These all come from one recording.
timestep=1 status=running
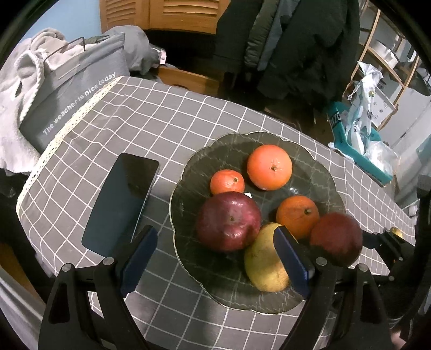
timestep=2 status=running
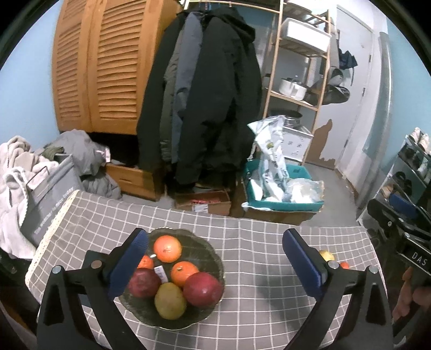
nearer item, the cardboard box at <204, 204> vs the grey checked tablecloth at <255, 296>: The grey checked tablecloth.
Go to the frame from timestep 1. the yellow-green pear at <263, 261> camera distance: 15 centimeters.
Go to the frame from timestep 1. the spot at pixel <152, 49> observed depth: 48 centimeters.
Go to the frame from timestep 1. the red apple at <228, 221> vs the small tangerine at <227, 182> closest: The red apple.
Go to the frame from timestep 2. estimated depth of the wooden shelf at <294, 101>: 68 centimeters.
